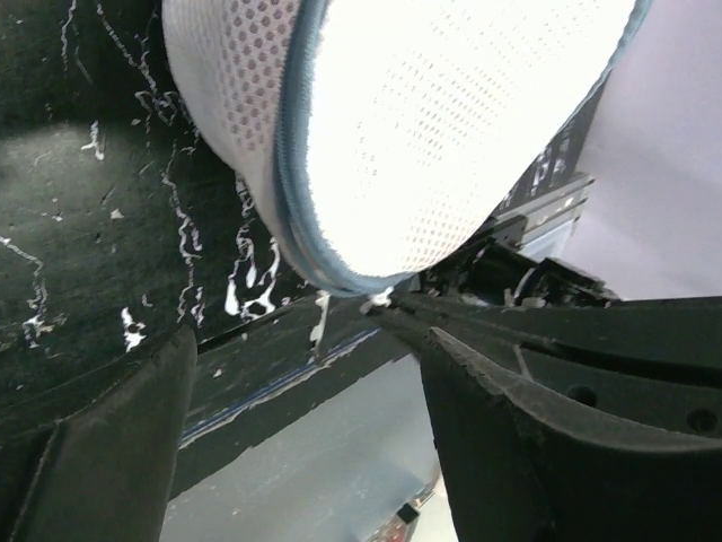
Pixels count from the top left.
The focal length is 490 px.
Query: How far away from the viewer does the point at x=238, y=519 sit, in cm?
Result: about 42.1 centimeters
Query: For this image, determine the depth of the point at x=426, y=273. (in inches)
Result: about 18.8 inches
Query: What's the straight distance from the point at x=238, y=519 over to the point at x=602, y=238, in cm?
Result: about 60.6 centimeters
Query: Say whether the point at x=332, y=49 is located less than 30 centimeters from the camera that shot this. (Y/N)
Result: Y
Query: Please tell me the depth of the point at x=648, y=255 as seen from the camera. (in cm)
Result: about 69.4 centimeters
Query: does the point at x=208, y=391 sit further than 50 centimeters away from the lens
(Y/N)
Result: N
